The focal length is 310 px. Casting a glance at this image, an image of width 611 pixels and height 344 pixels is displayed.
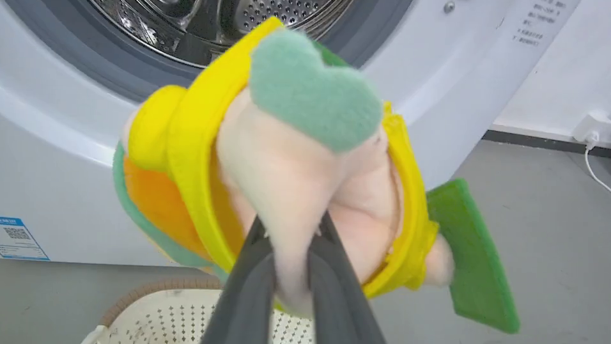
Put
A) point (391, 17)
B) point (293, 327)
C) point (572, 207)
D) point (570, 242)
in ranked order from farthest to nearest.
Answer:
point (572, 207) > point (570, 242) > point (293, 327) > point (391, 17)

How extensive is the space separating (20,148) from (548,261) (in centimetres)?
98.8

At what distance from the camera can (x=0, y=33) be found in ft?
0.799

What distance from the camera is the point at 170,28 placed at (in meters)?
0.366

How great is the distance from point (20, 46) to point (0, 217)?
24.5cm

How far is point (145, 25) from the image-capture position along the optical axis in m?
0.354

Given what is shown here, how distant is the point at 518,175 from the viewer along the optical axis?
3.113 feet

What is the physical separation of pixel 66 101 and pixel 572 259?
3.382 ft

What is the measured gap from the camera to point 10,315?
412 millimetres

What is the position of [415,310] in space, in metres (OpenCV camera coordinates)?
(0.197, 0.252, 0.563)

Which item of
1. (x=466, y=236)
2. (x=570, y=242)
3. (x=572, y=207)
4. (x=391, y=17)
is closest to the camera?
(x=466, y=236)

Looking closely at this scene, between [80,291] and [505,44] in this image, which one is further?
[80,291]

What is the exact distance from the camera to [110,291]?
464mm

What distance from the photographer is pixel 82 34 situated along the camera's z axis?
0.267 metres

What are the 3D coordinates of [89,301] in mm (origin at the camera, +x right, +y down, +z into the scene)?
(-324, 194, 449)

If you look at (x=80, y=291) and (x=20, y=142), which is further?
(x=80, y=291)

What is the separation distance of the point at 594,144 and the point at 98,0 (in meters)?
1.384

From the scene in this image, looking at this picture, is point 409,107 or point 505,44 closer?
point 505,44

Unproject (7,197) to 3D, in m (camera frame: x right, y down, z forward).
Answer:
(-0.349, 0.029, 0.346)

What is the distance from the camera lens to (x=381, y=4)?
25.8cm

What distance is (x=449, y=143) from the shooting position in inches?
13.73

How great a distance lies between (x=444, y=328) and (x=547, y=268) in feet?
1.153

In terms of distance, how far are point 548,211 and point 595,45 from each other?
18.92 inches
